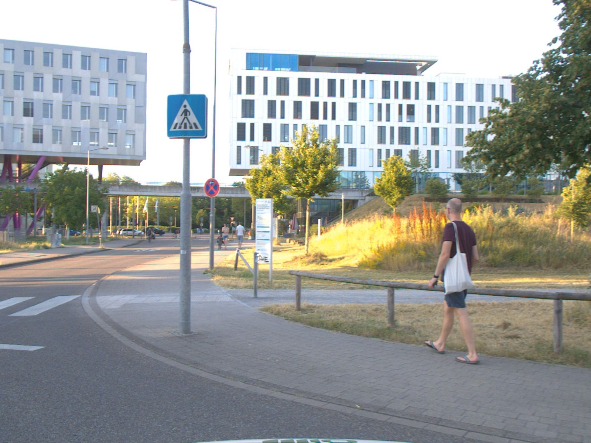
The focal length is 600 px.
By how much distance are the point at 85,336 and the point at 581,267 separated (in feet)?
55.5

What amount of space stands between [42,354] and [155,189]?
2912 inches

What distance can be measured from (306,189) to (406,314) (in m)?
13.4

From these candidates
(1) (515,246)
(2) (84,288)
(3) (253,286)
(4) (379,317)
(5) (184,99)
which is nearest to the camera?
(5) (184,99)

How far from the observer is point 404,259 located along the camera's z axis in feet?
64.5

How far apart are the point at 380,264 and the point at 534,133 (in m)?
11.6

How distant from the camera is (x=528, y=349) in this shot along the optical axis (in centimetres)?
743

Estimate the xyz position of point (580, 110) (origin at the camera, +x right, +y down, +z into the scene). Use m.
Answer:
(4.40, -1.64, 9.35)

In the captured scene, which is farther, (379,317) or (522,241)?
(522,241)

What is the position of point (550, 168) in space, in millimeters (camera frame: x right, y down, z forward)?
(4047, -799, 9577)

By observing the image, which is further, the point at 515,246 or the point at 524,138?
the point at 515,246

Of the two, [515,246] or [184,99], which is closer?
[184,99]

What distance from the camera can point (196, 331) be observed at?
9039 mm

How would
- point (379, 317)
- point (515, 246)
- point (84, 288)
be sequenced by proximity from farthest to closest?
point (515, 246)
point (84, 288)
point (379, 317)

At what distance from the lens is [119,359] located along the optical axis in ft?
23.5

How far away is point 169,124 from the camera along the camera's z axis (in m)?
8.18

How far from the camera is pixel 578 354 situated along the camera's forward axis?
6.82 m

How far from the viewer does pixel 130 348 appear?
7776mm

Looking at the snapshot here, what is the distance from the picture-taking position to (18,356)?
7311 millimetres

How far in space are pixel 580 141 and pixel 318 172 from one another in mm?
15330

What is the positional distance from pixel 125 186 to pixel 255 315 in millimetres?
71955

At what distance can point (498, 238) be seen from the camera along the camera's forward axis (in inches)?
836

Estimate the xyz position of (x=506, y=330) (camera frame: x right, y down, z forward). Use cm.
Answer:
(308, 152, 882)
